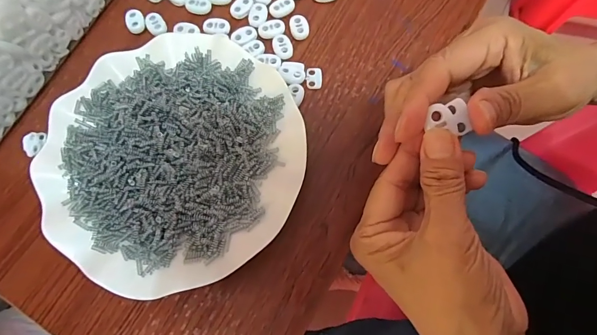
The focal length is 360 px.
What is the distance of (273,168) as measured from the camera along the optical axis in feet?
0.85

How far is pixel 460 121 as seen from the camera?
19.0cm

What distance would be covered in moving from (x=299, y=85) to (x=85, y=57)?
0.618ft

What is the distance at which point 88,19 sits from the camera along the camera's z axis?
1.020ft

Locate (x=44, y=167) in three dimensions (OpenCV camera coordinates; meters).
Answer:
(-0.181, 0.000, 0.260)

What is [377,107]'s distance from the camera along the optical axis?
0.29 m

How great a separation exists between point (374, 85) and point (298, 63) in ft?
0.21

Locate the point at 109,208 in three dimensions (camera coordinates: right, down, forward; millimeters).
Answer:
(-130, 28, 251)

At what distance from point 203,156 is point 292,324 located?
13.2cm

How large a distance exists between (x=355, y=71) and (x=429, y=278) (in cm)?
18.3

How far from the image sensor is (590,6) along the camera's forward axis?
778 millimetres

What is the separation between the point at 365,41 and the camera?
30.6 cm

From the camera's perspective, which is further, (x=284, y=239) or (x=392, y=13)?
(x=392, y=13)

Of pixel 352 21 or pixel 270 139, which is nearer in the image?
pixel 270 139

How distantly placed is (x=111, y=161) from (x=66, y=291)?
0.10 m

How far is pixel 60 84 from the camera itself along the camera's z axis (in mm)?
304

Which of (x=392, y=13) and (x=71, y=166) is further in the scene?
(x=392, y=13)

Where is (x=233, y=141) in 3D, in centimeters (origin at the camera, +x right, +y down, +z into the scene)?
(-4.7, -1.9, 26.5)

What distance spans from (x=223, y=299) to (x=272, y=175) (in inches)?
3.65

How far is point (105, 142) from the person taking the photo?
264mm

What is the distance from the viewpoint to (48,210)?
249mm
